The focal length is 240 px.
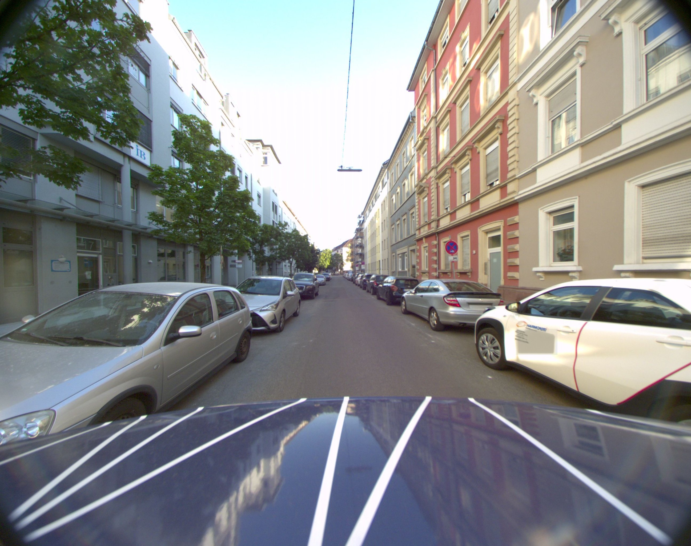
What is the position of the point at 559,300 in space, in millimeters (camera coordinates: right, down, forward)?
(2563, 295, 2917)

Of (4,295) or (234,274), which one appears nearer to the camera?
(4,295)

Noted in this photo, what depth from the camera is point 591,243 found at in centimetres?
654

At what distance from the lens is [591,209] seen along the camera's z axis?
21.4 ft

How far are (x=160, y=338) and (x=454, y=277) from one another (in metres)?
14.4

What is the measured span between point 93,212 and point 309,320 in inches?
397

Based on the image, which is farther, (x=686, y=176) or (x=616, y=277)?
(x=616, y=277)

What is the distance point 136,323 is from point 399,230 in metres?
26.5

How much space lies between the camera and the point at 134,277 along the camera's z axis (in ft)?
39.8

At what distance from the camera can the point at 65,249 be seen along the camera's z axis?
29.0 feet

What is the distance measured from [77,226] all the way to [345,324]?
11.0 m

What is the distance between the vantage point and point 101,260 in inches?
483

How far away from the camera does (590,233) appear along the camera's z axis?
21.4 feet

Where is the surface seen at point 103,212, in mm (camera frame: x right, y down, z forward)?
(-10446, -2692, 10425)

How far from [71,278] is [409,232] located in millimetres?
21774

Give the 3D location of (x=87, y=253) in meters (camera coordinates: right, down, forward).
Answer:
(-12.38, -1.07, 11.58)

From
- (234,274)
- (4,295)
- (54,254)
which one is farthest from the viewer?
(234,274)

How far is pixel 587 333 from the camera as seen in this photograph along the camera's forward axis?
248 centimetres

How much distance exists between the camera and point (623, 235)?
19.0 ft

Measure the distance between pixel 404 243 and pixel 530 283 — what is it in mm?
16350

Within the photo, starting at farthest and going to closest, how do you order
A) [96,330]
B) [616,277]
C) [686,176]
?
[616,277]
[686,176]
[96,330]

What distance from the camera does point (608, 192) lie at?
6101 millimetres

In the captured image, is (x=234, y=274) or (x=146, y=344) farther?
(x=234, y=274)
